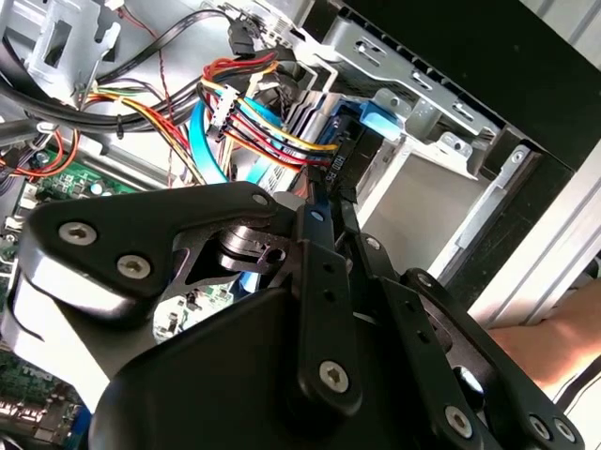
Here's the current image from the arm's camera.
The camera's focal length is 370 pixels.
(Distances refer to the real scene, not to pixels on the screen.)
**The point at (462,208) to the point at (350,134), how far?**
About 6.6 cm apart.

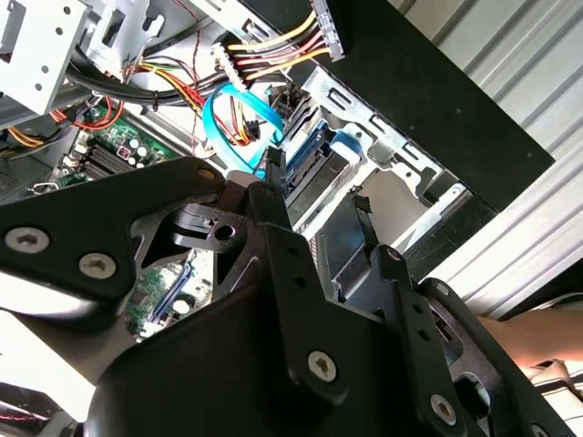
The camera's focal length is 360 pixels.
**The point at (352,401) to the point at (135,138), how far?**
About 32.6 cm apart.

